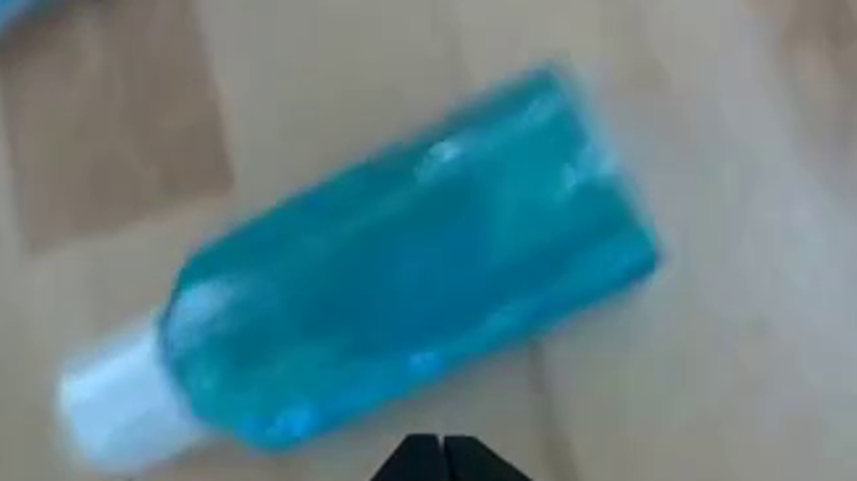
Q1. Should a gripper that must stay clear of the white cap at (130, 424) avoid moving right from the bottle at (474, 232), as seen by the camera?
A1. no

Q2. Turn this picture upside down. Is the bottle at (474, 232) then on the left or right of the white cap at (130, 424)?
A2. left

